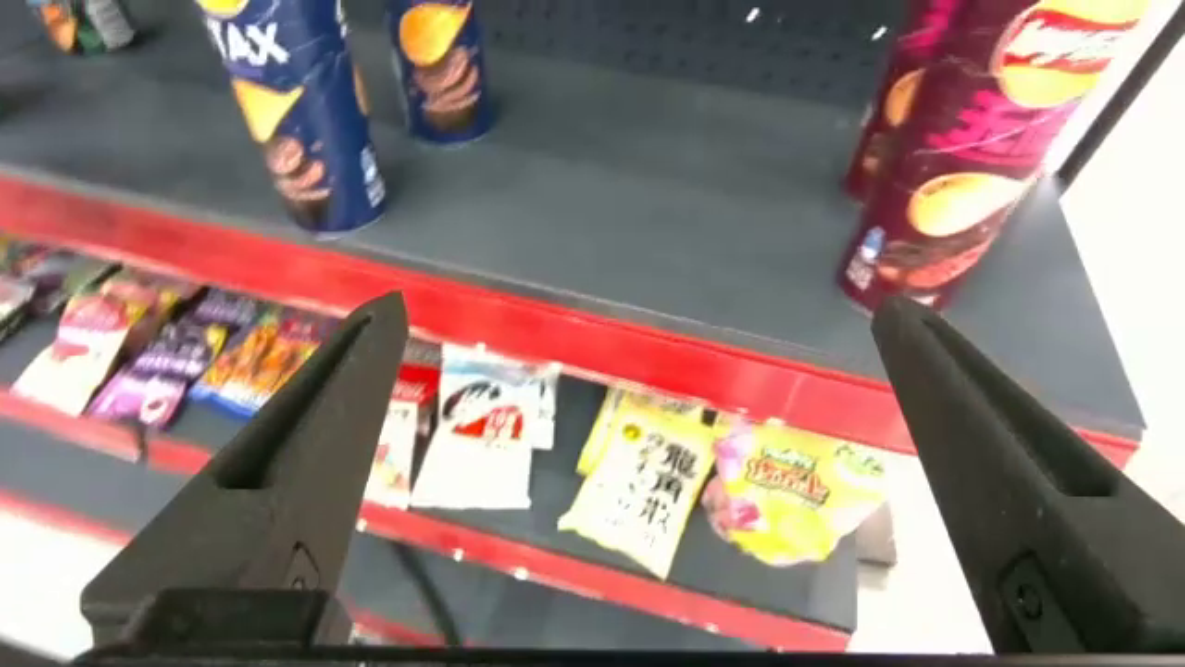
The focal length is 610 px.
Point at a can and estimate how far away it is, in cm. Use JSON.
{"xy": [278, 37], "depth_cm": 28.5}
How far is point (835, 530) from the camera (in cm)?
61.2
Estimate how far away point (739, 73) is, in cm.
52.7
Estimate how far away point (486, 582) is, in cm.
102.1
